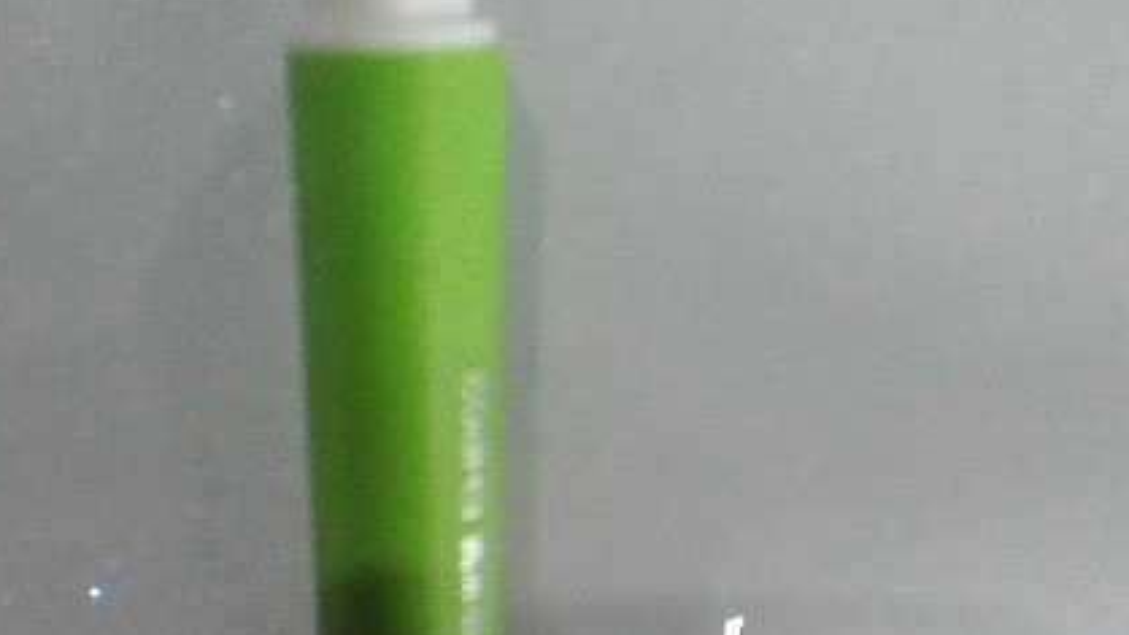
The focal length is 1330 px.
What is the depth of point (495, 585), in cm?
10.3
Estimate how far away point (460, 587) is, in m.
0.099
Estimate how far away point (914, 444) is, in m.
0.123
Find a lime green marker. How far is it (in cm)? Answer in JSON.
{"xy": [392, 58], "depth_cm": 8.2}
